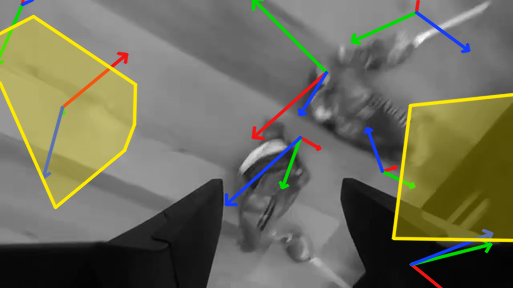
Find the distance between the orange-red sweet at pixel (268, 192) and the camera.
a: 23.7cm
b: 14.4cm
b
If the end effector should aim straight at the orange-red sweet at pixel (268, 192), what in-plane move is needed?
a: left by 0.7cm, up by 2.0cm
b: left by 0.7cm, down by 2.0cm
b
